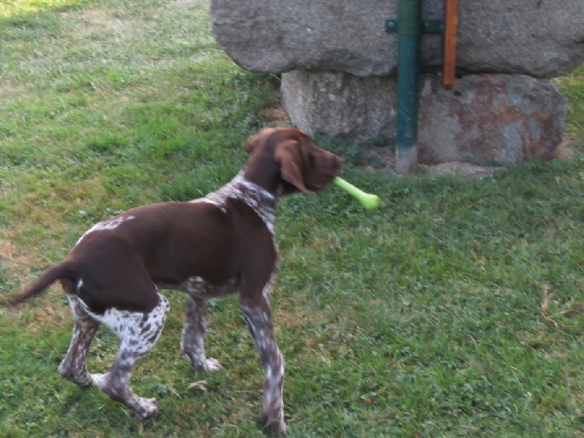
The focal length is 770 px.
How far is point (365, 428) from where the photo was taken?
3.80m

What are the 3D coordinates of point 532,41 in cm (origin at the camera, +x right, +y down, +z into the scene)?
(180, -132, 579)

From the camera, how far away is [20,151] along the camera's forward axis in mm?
6816

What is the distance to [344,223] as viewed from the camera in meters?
5.60

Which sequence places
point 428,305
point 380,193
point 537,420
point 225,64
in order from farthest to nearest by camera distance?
point 225,64 → point 380,193 → point 428,305 → point 537,420

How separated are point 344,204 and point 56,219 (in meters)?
2.18

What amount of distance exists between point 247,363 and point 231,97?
12.4 feet

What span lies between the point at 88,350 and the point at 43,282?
932 mm

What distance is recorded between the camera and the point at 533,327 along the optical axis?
4391mm

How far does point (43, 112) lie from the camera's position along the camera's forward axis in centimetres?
764

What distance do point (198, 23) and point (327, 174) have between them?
7.01 metres

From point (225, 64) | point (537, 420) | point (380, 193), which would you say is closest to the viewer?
point (537, 420)

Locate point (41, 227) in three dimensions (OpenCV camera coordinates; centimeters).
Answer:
(-186, 6, 576)

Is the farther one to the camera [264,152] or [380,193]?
[380,193]

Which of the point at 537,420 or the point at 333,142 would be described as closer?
the point at 537,420

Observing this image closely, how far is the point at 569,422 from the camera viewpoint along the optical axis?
12.1ft

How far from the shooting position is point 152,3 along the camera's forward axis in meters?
11.3

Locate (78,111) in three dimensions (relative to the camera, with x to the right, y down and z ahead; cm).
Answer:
(-210, -106, 762)

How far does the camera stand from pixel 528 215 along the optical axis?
542cm

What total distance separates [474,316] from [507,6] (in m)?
2.54

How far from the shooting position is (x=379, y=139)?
6.44 m

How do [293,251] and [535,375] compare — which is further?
[293,251]

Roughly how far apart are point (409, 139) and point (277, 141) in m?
2.26
